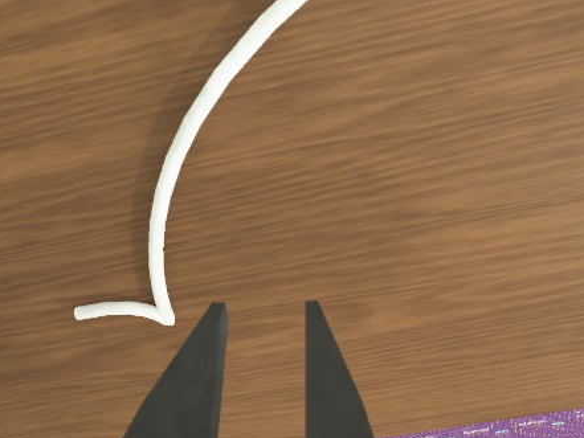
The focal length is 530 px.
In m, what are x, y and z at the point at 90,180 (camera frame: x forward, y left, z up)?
(0.233, 0.086, 0.017)

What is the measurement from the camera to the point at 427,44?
0.194m

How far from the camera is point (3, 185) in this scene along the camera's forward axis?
0.771 feet

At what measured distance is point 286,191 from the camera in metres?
0.236

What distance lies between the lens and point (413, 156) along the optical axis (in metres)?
0.225

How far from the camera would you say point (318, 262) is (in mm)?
263

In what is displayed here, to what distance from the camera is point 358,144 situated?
22.1 cm

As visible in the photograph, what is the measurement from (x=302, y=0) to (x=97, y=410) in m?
0.284

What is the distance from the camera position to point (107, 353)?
1.007ft

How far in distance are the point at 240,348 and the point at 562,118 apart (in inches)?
7.99

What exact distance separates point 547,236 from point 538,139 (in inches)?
2.24

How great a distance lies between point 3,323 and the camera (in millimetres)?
291

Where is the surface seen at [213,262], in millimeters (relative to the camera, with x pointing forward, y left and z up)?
(263, 38, -21)

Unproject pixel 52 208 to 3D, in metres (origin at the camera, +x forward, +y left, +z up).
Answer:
(0.243, 0.107, 0.005)

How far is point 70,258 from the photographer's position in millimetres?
261
